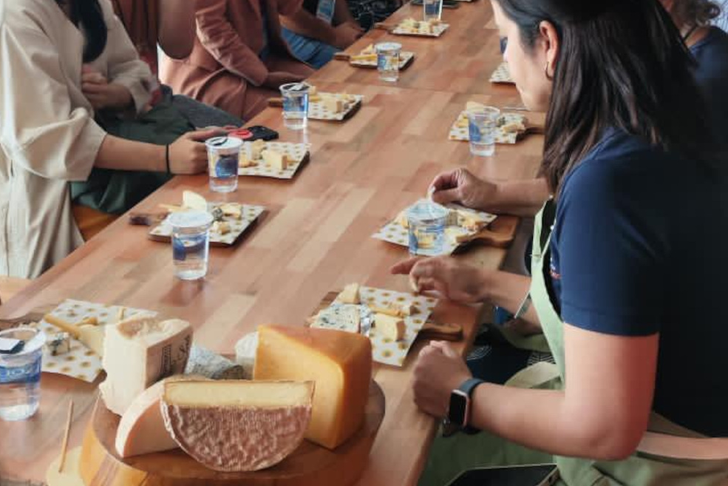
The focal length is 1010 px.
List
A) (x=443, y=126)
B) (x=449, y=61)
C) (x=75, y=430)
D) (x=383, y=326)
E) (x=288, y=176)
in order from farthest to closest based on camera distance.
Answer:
(x=449, y=61) > (x=443, y=126) > (x=288, y=176) > (x=383, y=326) > (x=75, y=430)

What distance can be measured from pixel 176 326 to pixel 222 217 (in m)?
0.79

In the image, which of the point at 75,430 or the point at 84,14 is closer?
the point at 75,430

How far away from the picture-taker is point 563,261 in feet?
4.25

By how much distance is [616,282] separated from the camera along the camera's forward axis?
1.25 m

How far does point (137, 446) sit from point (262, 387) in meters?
0.15

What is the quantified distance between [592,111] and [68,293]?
3.01ft

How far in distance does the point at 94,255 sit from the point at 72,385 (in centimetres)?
48

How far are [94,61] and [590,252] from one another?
178 centimetres

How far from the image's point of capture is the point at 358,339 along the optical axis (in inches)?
47.6

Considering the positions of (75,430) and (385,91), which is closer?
(75,430)

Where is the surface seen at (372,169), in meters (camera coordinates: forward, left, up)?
(2.32, -0.02, 0.17)

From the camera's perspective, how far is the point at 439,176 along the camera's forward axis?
213cm

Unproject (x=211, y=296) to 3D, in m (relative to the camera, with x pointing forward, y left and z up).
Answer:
(1.71, 0.26, -0.09)

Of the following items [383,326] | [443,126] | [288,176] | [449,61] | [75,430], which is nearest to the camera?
[75,430]

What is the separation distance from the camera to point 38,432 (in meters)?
1.31

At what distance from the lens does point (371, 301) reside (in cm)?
168

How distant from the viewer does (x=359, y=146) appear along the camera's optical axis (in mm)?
2469

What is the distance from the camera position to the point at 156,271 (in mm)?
1799

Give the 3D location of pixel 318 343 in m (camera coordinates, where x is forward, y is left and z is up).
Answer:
(1.19, 0.05, -0.12)

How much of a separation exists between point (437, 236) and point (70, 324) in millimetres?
692

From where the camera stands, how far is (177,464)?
1.11 m
